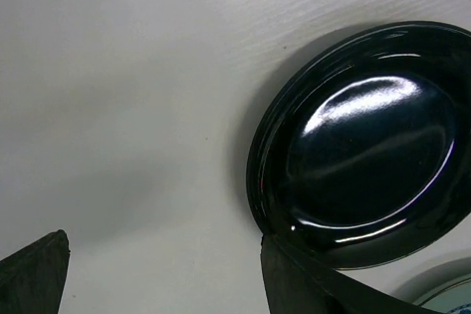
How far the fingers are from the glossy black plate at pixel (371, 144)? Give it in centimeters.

14.3

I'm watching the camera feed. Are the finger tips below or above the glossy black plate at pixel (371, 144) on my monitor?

below

